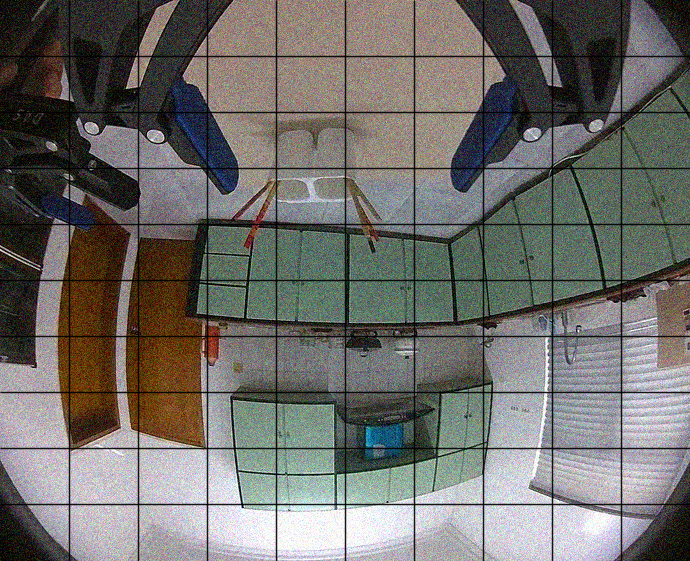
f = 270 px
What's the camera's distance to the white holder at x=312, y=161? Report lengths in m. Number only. 0.42
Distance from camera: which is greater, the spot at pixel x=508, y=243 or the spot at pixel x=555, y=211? spot at pixel x=508, y=243
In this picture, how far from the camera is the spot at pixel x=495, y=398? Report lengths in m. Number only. 2.00
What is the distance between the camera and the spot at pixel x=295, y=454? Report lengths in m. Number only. 1.60
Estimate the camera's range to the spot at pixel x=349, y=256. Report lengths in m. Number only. 2.02
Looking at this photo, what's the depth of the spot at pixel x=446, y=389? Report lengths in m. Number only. 2.08
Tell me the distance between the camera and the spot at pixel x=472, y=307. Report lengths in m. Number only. 1.87
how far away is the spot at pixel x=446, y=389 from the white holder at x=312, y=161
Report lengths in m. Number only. 2.30
